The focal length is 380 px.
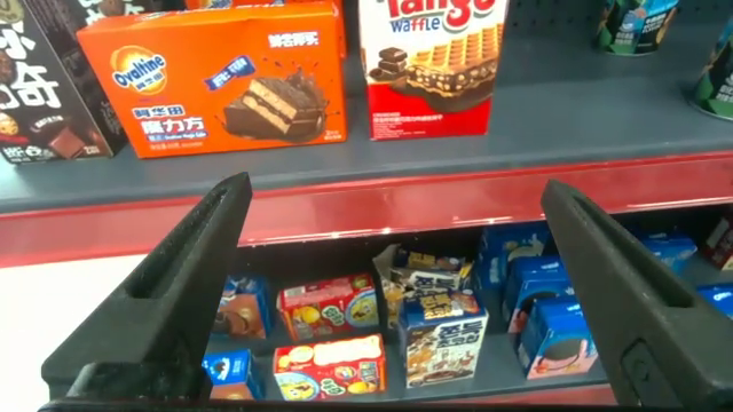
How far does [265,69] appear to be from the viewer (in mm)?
271

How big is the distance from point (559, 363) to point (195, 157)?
0.55 m

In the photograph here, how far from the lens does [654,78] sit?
38.5cm

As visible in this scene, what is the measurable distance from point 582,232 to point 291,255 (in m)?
0.60

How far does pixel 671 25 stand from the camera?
1.672 ft

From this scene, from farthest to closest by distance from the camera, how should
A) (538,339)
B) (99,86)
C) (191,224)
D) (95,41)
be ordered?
1. (538,339)
2. (99,86)
3. (95,41)
4. (191,224)

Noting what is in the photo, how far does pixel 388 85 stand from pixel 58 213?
0.27 meters

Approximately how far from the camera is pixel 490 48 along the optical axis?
0.27 metres

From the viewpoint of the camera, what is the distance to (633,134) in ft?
0.99

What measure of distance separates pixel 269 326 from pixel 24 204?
0.43 meters

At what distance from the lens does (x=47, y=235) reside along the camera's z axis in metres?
0.28

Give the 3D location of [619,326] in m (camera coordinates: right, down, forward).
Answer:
(0.059, 0.027, 0.086)

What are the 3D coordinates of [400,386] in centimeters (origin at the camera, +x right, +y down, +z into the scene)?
(5.4, 26.7, 57.2)

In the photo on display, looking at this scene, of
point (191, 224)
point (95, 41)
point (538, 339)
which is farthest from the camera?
point (538, 339)

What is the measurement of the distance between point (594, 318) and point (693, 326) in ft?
0.08

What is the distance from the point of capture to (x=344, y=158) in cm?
29.7

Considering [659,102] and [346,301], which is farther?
[346,301]

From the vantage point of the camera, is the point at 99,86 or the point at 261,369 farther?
the point at 261,369

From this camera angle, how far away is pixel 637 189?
0.28 m

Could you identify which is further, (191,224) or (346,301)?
(346,301)

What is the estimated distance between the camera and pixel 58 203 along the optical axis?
0.29 m

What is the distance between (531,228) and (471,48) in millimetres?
437

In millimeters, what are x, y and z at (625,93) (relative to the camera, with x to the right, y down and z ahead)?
(254, -115, 361)
